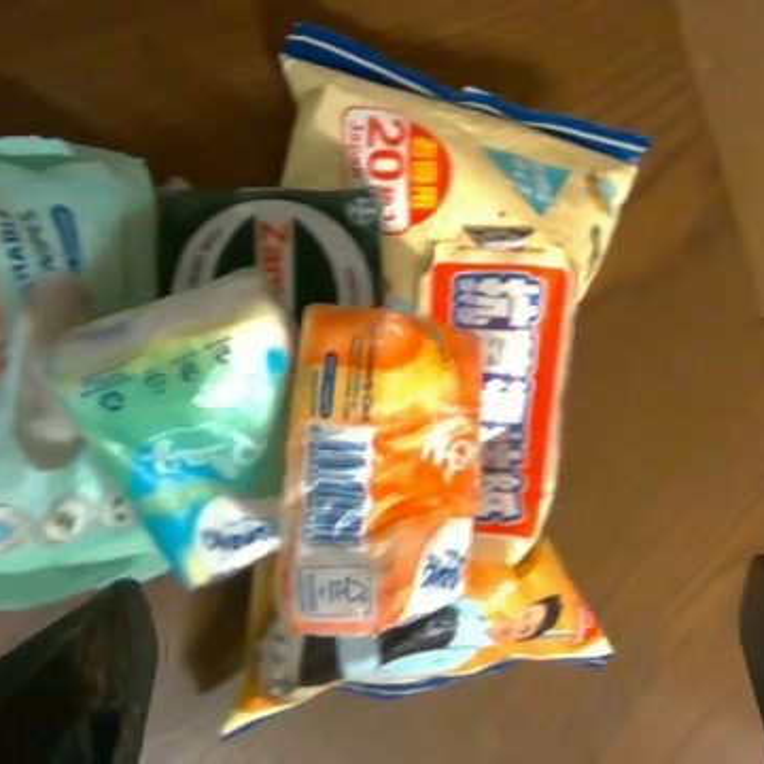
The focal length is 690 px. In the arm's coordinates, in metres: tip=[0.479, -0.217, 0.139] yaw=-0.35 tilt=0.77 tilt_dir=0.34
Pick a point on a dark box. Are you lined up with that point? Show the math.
Dark box: at (268, 242)
Where the gripper would land if it went straight down: (219, 533)
Gap right in the picture: about 0.010 m
Gap up in the picture: about 0.071 m
Picture right, in the arm's axes = (cos(yaw), sin(yaw)) = (cos(-0.35), sin(-0.35)) = (0.939, -0.343)
Picture up, in the arm's axes = (-sin(yaw), cos(yaw)) = (0.343, 0.939)
Move = gap right * picture right + gap up * picture up = 0.010 * (0.939, -0.343) + 0.071 * (0.343, 0.939) = (0.034, 0.063) m
New position = tip + move = (0.479, -0.217) + (0.034, 0.063) = (0.513, -0.154) m
Length of the move = sqrt(0.034^2 + 0.063^2) = 0.072 m
Lined up (within 0.02 m)? 0.072 >= 0.02, so no
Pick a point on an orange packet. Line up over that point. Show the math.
Orange packet: at (374, 478)
Where the gripper would land if it went straight down: (219, 533)
Gap right in the picture: about 0.026 m
Gap up in the picture: about 0.014 m
Picture right, in the arm's axes = (cos(yaw), sin(yaw)) = (cos(-0.35), sin(-0.35)) = (0.939, -0.343)
Picture up, in the arm's axes = (-sin(yaw), cos(yaw)) = (0.343, 0.939)
Move = gap right * picture right + gap up * picture up = 0.026 * (0.939, -0.343) + 0.014 * (0.343, 0.939) = (0.029, 0.004) m
New position = tip + move = (0.479, -0.217) + (0.029, 0.004) = (0.508, -0.213) m
Length of the move = sqrt(0.029^2 + 0.004^2) = 0.029 m
Already lined up (within 0.02 m)? 0.029 >= 0.02, so no
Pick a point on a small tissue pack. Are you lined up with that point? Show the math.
Small tissue pack: at (172, 425)
Where the gripper would land if it went straight down: (219, 533)
Gap right in the picture: about -0.011 m
Gap up in the picture: about 0.026 m
Picture right, in the arm's axes = (cos(yaw), sin(yaw)) = (cos(-0.35), sin(-0.35)) = (0.939, -0.343)
Picture up, in the arm's axes = (-sin(yaw), cos(yaw)) = (0.343, 0.939)
Move = gap right * picture right + gap up * picture up = -0.011 * (0.939, -0.343) + 0.026 * (0.343, 0.939) = (-0.001, 0.028) m
New position = tip + move = (0.479, -0.217) + (-0.001, 0.028) = (0.478, -0.189) m
Length of the move = sqrt((-0.001)^2 + 0.028^2) = 0.028 m
Lined up (within 0.02 m)? 0.028 >= 0.02, so no
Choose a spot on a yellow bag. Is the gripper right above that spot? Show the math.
Yellow bag: at (480, 234)
Where the gripper would land if it went straight down: (219, 533)
Gap right in the picture: about 0.081 m
Gap up in the picture: about 0.083 m
Picture right, in the arm's axes = (cos(yaw), sin(yaw)) = (cos(-0.35), sin(-0.35)) = (0.939, -0.343)
Picture up, in the arm's axes = (-sin(yaw), cos(yaw)) = (0.343, 0.939)
Move = gap right * picture right + gap up * picture up = 0.081 * (0.939, -0.343) + 0.083 * (0.343, 0.939) = (0.105, 0.050) m
New position = tip + move = (0.479, -0.217) + (0.105, 0.050) = (0.584, -0.167) m
Length of the move = sqrt(0.105^2 + 0.050^2) = 0.116 m
Lined up (within 0.02 m)? 0.116 >= 0.02, so no
